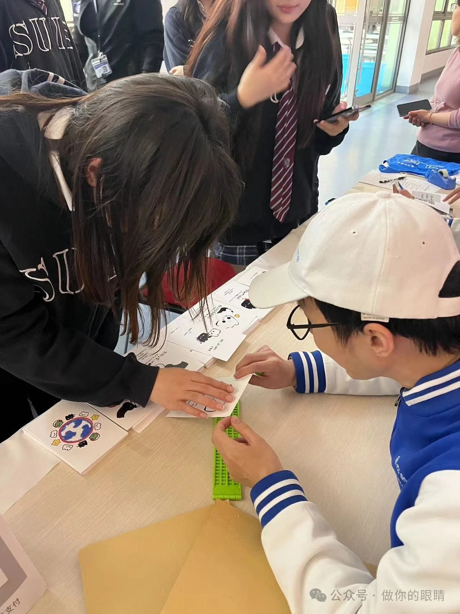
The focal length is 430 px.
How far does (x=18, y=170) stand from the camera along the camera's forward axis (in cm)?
65

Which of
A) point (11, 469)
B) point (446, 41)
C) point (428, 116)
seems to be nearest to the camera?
point (11, 469)

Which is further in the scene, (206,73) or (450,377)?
(206,73)

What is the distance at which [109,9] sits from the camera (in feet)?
6.51

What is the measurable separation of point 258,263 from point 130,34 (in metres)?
1.48

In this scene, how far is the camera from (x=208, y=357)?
0.95m

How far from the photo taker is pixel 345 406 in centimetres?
84

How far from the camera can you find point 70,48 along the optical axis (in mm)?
1733

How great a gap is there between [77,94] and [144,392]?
54cm

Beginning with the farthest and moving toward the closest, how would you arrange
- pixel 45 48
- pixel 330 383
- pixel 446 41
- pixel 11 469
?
pixel 446 41 > pixel 45 48 > pixel 330 383 > pixel 11 469

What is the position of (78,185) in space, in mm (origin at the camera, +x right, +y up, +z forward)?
(-223, 179, 634)

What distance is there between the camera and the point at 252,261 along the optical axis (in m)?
1.54

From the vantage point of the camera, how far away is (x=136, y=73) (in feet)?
7.23

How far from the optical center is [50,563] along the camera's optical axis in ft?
1.94

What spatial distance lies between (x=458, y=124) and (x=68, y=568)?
2271mm

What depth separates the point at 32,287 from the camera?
731mm

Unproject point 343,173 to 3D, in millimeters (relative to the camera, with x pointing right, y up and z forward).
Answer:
(1019, 1205, 3889)

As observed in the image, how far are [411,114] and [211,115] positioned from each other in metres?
1.86

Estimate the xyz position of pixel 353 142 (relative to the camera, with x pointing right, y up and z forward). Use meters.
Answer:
(1.31, 1.74, 4.59)

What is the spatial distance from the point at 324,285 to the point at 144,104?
1.14 feet

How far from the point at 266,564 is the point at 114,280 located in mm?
495

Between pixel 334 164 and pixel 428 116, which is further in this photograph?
pixel 334 164

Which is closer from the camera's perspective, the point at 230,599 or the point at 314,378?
the point at 230,599
